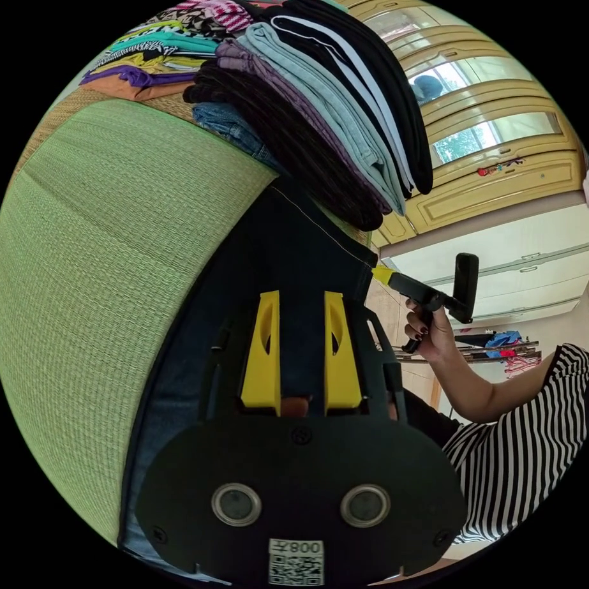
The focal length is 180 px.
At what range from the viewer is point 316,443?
4.3 centimetres

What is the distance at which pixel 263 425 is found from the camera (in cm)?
4.9

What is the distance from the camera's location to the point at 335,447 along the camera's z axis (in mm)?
42

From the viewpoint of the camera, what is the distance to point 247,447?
4.2cm

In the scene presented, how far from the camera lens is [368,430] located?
0.045 meters

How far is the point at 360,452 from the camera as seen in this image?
0.039m
